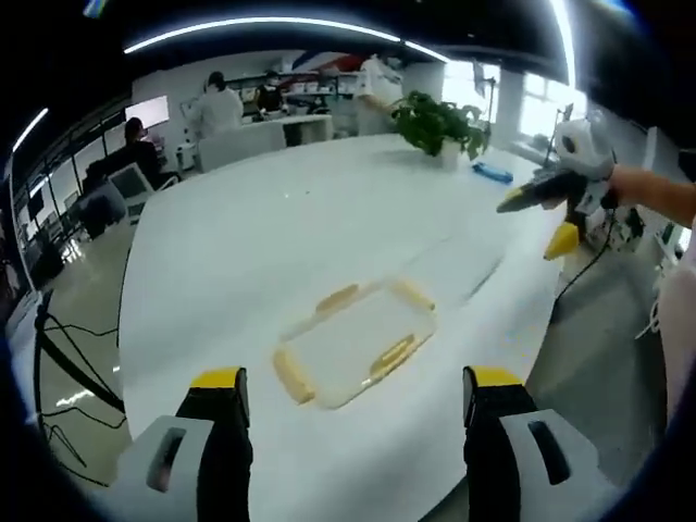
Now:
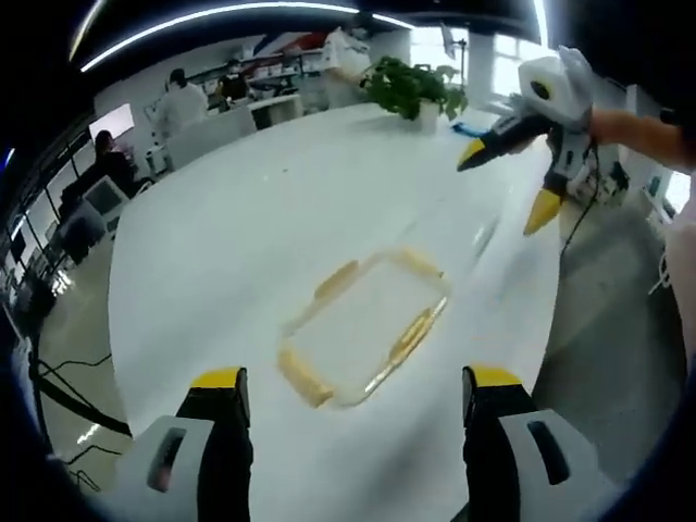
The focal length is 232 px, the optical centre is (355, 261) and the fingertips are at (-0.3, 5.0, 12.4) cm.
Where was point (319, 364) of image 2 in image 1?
[309, 368]
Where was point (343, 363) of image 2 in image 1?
[330, 371]
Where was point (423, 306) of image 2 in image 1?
[409, 331]
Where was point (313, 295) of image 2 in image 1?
[314, 309]
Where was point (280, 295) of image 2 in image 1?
[284, 305]
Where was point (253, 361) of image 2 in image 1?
[251, 360]
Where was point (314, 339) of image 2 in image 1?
[309, 347]
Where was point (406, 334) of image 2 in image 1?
[387, 353]
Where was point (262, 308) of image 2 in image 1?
[267, 314]
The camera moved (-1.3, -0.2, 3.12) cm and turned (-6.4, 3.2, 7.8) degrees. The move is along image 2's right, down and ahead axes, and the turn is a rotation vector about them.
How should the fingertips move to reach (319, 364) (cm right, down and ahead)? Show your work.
Match in image 1: (309, 368)
Lens distortion: too large to triangulate
Depth by eye ≈ 20.4 cm
Right of the camera ≈ -3.4 cm
Down from the camera ≈ 9.9 cm
Offset = (right, down, depth) − fingertips = (-3.4, 9.9, 20.4) − (-0.3, 5.0, 12.4) = (-3.1, 4.9, 8.0) cm
Would closing now pinch that exact spot? no
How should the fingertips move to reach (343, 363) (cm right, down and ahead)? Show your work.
Match in image 1: (330, 371)
Lens distortion: too large to triangulate
Depth by eye ≈ 20.4 cm
Right of the camera ≈ -1.1 cm
Down from the camera ≈ 9.7 cm
Offset = (right, down, depth) − fingertips = (-1.1, 9.7, 20.4) − (-0.3, 5.0, 12.4) = (-0.8, 4.7, 8.0) cm
Would closing now pinch that exact spot? no
